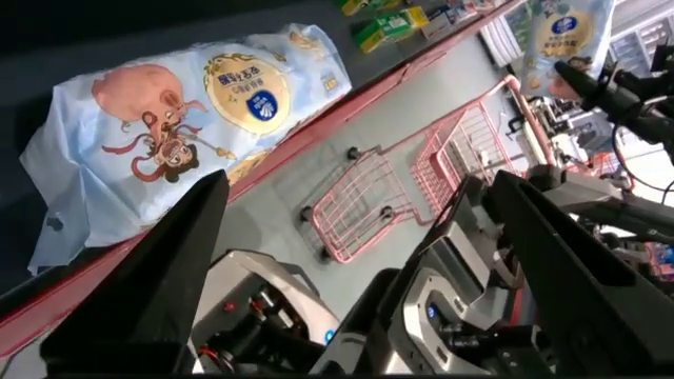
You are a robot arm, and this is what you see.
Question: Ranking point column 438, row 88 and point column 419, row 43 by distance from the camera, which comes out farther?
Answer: point column 438, row 88

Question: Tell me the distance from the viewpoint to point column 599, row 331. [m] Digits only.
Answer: 0.072

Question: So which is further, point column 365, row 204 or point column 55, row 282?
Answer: point column 365, row 204

